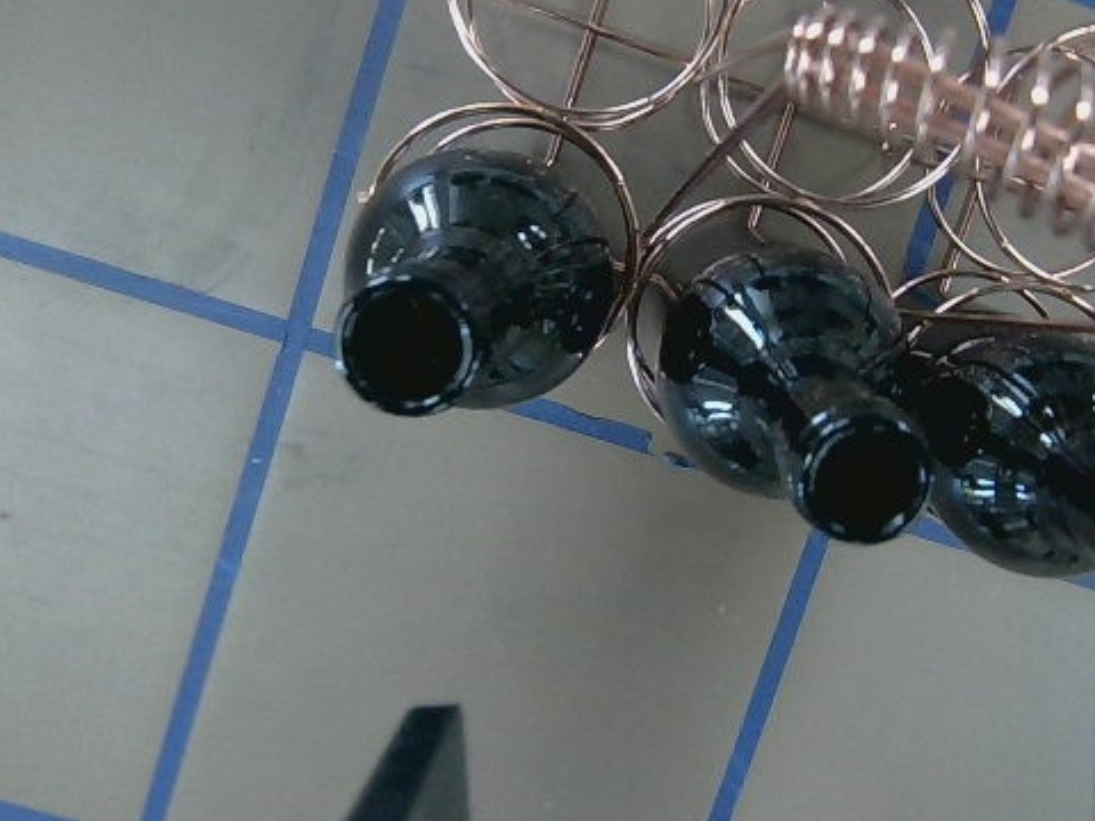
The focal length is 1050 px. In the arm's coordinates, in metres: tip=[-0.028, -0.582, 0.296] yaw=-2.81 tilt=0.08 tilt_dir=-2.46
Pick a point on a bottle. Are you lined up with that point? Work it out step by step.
Bottle: at (774, 363)
Spot straight below the gripper: (676, 426)
Gap right in the picture ≈ 0.016 m
Gap up in the picture ≈ 0.045 m
Picture right, in the arm's axes = (cos(yaw), sin(yaw)) = (cos(-2.81), sin(-2.81)) = (-0.946, -0.326)
Picture up, in the arm's axes = (-sin(yaw), cos(yaw)) = (0.326, -0.946)
Move = gap right * picture right + gap up * picture up = 0.016 * (-0.946, -0.326) + 0.045 * (0.326, -0.946) = (0.000, -0.048) m
Goal = tip + move = (-0.028, -0.582) + (0.000, -0.048) = (-0.028, -0.630) m
Distance to move = sqrt(0.000^2 + (-0.048)^2) = 0.048 m
Lined up (within 0.02 m)? 0.048 >= 0.02, so no
